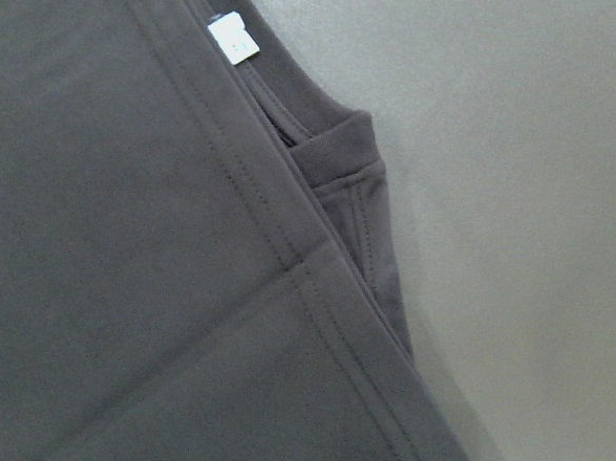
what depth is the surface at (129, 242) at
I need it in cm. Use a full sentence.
Measured from the camera, the surface at (129, 242) is 18.1 centimeters away.
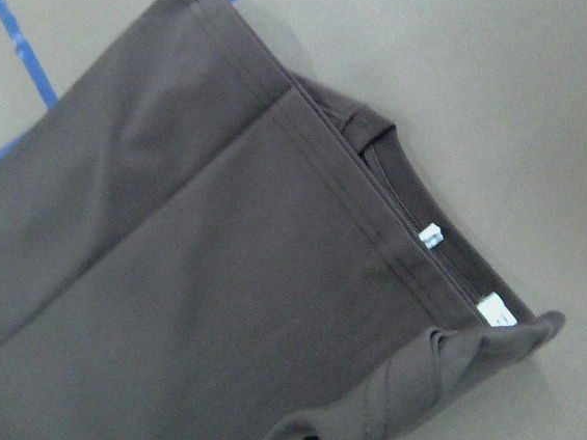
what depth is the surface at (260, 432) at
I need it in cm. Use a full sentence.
Measured from the camera, the surface at (260, 432) is 27.6 centimeters away.
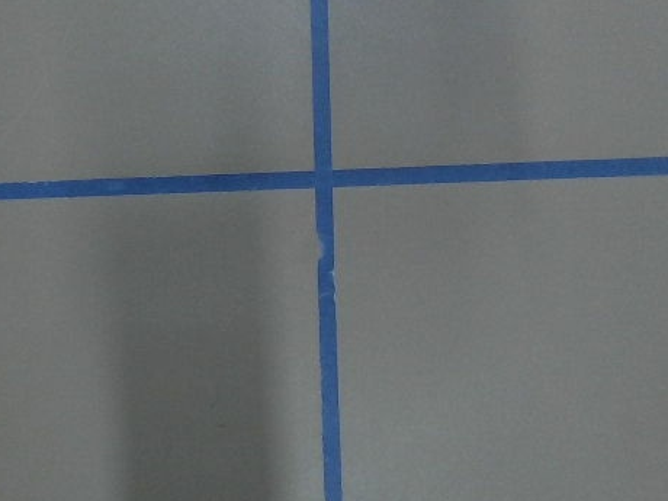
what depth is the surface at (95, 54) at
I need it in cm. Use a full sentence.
Measured from the camera, the surface at (95, 54) is 38.5 centimeters away.
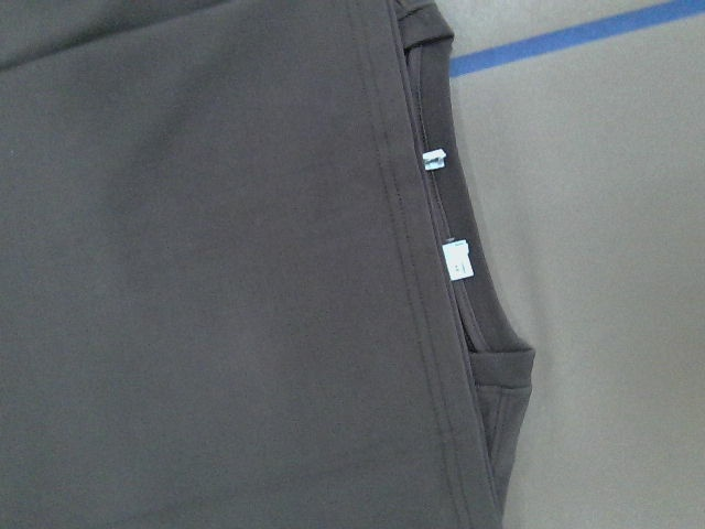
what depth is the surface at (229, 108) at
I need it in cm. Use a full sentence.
Measured from the camera, the surface at (229, 108) is 27.0 centimeters away.
